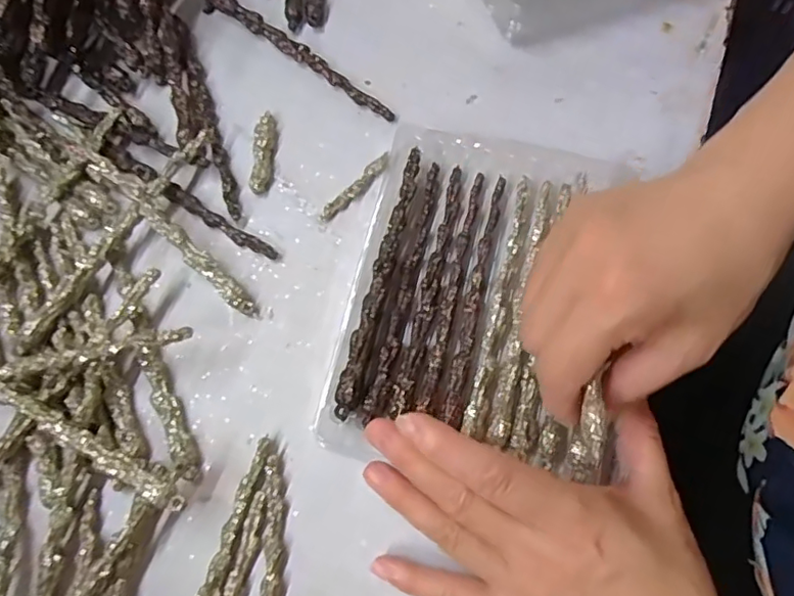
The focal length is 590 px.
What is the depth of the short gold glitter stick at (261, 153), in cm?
35.2
